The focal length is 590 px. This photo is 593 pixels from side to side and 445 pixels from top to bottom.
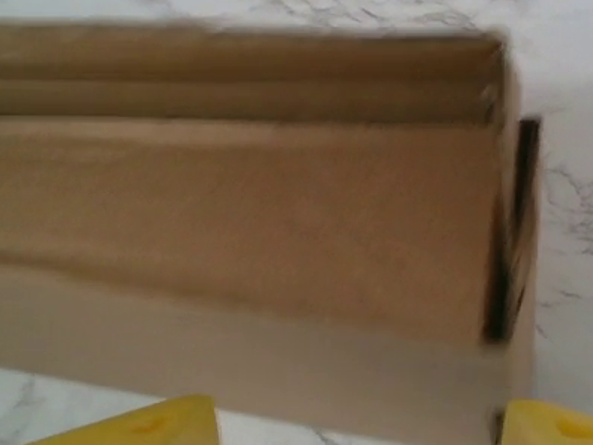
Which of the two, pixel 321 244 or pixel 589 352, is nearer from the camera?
pixel 321 244

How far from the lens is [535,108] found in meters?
0.30

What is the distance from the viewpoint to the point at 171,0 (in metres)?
0.43

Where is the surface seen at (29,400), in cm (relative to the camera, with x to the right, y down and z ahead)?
(-13.6, 9.1, 32.1)

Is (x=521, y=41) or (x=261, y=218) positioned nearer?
(x=261, y=218)

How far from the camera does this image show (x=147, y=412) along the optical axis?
88mm

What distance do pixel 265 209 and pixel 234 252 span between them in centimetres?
1.2

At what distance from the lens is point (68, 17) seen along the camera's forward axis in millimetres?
464

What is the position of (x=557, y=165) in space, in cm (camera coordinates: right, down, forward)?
(13.0, -2.8, 28.1)

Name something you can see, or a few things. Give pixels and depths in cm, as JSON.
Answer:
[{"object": "box", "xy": [210, 197], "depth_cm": 14.0}]

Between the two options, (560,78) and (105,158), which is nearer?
(105,158)

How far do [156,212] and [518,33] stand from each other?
0.26m

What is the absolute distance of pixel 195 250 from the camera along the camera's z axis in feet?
0.45

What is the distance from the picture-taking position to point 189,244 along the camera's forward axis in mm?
137

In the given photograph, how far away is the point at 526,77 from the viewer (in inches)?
12.17

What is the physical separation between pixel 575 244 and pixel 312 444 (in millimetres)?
149

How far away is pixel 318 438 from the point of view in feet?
0.86

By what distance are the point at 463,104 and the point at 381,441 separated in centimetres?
17.4
